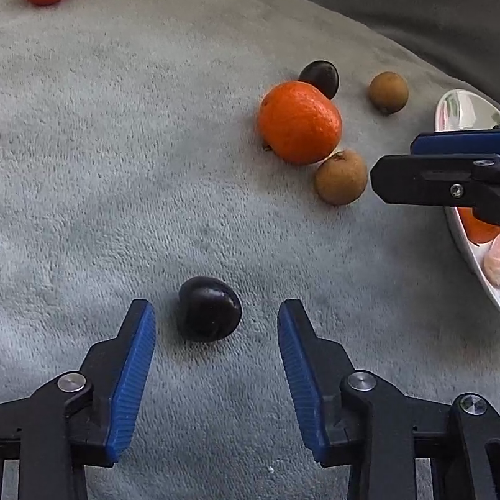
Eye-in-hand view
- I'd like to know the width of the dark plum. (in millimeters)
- About 23 mm
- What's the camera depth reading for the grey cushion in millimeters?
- About 136 mm
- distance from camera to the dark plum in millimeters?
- About 130 mm
